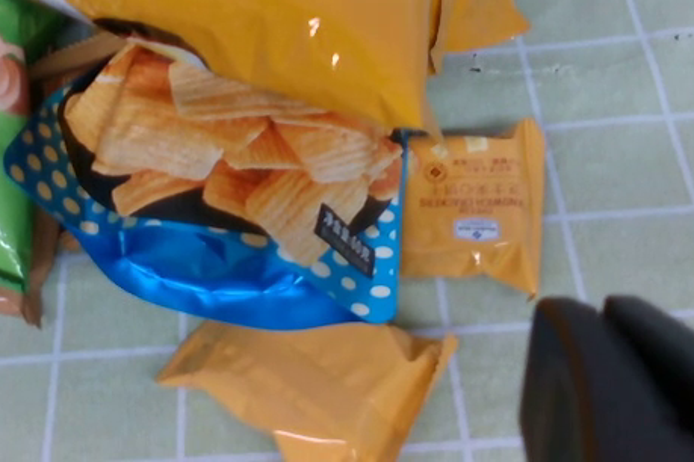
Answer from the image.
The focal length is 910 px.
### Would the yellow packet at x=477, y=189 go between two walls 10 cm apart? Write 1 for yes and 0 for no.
1

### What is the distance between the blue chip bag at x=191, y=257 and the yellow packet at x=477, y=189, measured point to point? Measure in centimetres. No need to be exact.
10 cm

